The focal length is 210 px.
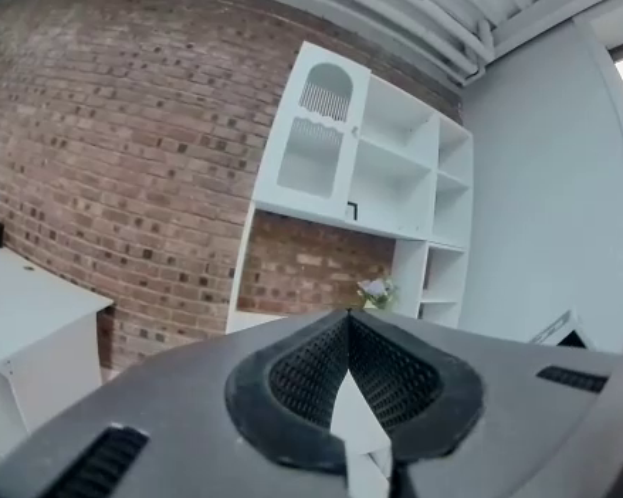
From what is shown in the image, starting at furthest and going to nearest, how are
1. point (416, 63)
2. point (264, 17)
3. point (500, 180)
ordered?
point (416, 63)
point (500, 180)
point (264, 17)

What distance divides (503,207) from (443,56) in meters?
1.12

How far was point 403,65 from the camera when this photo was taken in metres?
1.04

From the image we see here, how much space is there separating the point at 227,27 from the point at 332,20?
2.184ft

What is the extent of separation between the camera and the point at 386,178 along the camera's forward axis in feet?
3.22

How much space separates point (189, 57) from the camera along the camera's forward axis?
2.395ft

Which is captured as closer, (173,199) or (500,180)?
(173,199)

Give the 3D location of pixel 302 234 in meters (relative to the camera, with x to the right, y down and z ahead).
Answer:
(-0.039, -0.063, 0.971)

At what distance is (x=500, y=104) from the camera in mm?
885

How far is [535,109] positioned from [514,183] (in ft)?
1.65

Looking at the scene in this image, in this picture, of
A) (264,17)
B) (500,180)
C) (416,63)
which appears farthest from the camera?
(416,63)

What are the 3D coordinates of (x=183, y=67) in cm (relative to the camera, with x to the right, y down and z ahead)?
(-65.7, -81.6, 73.4)

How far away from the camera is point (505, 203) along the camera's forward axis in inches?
36.89

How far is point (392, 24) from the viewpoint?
790mm

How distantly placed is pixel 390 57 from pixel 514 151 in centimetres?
104.3

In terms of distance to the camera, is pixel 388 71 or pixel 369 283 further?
pixel 388 71

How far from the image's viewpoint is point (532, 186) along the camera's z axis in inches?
30.32

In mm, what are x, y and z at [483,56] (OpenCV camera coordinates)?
(1042, -1157, 707)

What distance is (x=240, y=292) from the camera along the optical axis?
92.4 centimetres

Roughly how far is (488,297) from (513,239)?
1.232 feet

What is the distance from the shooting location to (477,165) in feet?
3.66

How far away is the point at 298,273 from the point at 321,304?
191mm
